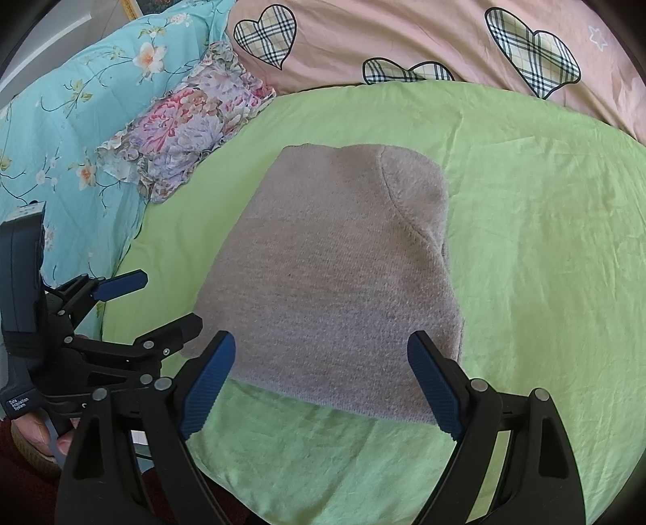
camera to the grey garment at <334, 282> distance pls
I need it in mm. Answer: 195 millimetres.
